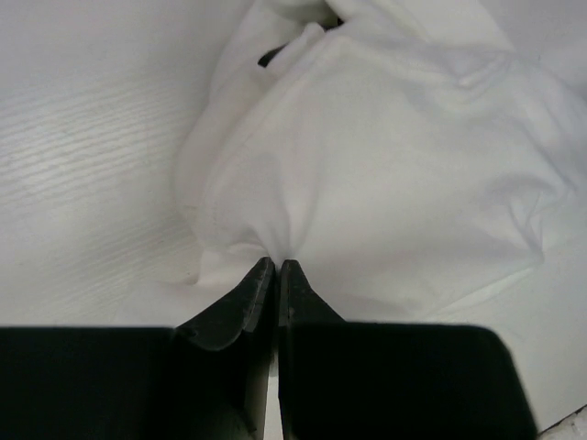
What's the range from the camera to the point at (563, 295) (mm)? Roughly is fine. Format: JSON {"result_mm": 292}
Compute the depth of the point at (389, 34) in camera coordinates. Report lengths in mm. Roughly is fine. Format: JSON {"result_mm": 203}
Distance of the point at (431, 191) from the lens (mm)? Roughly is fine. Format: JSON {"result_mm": 201}
